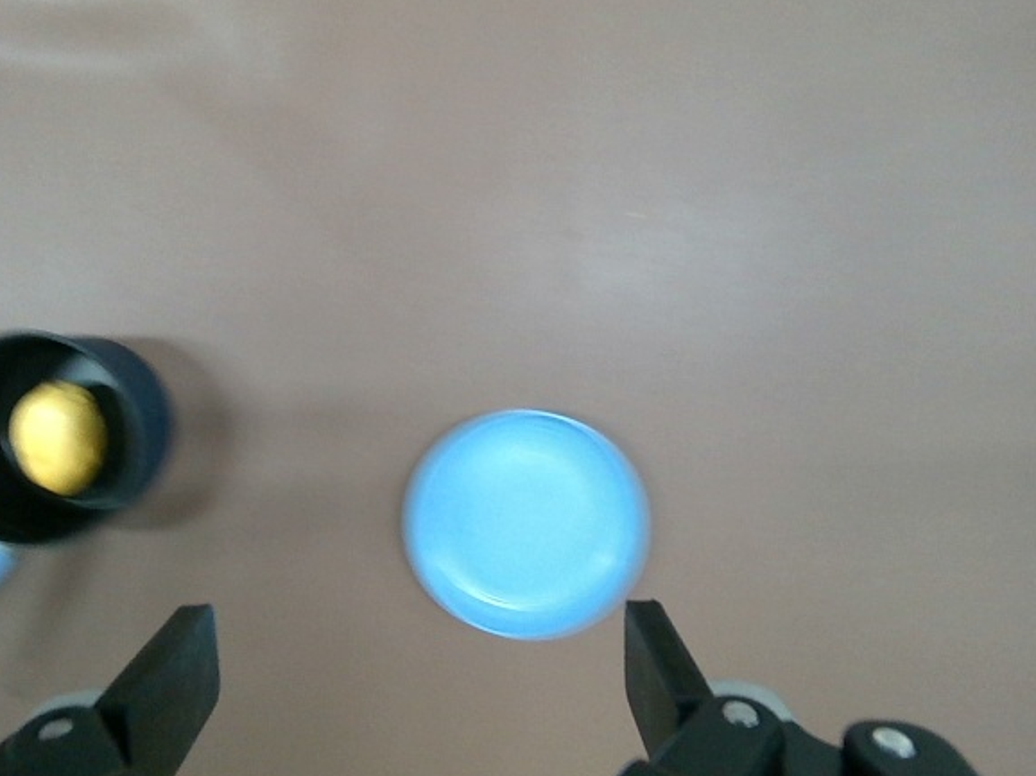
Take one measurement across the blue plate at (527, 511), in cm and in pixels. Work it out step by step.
Actual span ≈ 19.8 cm
Edge pixels: (526, 411), (526, 638)
Span in the image = 638 − 411 = 227 px
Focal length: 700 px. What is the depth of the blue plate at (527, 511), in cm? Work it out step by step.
Distance from the camera = focal length × actual span ÷ span in the image = 700 × 19.8 ÷ 227 = 61.1 cm
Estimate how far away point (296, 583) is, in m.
0.622
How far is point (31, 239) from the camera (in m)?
0.608
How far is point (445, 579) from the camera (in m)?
0.605
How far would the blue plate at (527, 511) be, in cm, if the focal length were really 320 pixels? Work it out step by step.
Distance from the camera = focal length × actual span ÷ span in the image = 320 × 19.8 ÷ 227 = 27.9 cm
